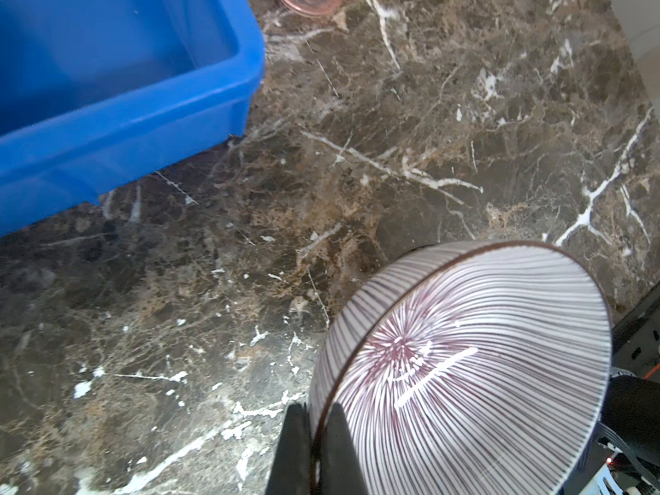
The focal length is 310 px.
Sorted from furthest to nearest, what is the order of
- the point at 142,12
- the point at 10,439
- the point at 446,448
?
the point at 142,12 → the point at 10,439 → the point at 446,448

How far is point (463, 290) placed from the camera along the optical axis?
0.425 ft

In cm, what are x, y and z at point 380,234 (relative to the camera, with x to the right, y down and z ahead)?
(4.1, -1.0, 25.9)

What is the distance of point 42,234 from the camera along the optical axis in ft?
0.604

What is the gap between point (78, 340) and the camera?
187 millimetres

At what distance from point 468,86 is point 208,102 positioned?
0.848ft

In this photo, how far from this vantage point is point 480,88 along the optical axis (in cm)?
30.0

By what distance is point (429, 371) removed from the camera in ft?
0.480

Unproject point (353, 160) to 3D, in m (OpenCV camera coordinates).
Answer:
(0.018, -0.066, 0.255)

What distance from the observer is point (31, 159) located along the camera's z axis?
106mm

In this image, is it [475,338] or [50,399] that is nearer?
[475,338]

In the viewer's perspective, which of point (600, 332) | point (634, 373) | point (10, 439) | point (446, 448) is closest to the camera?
point (600, 332)

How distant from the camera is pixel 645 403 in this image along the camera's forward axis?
0.274 meters

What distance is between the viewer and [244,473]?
0.705ft

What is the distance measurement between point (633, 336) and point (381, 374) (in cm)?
34.4

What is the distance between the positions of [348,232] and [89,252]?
7.06 inches

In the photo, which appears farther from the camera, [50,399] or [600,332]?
[50,399]

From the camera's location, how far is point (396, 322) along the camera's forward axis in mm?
135

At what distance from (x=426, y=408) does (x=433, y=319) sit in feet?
0.127

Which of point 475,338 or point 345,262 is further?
point 345,262

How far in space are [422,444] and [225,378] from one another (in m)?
0.138

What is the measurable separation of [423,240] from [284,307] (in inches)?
5.13

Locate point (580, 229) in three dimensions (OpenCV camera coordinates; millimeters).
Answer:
(253, -17, 331)
